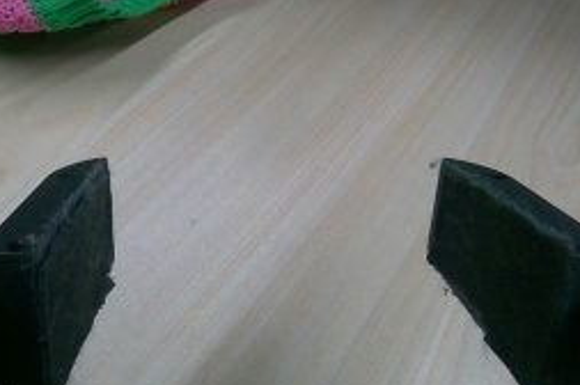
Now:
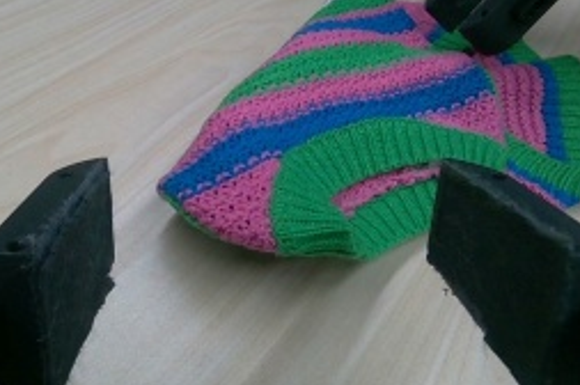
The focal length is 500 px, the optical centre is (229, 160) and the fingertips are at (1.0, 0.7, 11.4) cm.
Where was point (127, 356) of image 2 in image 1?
[109, 338]
